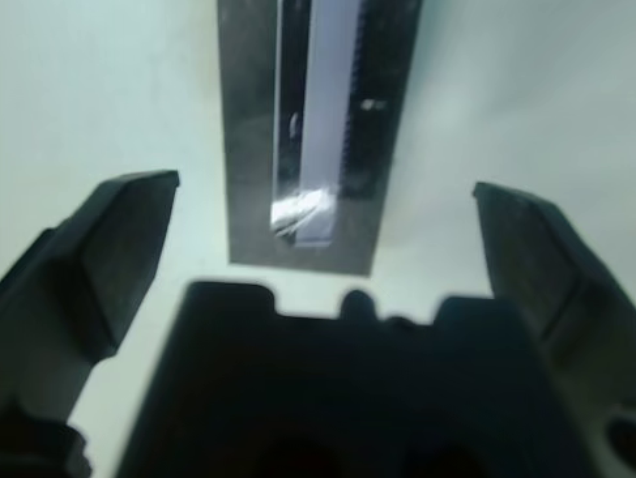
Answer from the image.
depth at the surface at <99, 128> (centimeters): 15.9
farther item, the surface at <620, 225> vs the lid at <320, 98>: surface at <620, 225>
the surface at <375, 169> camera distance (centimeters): 13.0
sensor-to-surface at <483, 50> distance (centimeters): 13.6
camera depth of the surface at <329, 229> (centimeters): 14.4
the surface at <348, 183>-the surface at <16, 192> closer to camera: surface at <348, 183>
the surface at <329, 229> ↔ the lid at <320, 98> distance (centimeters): 4.8
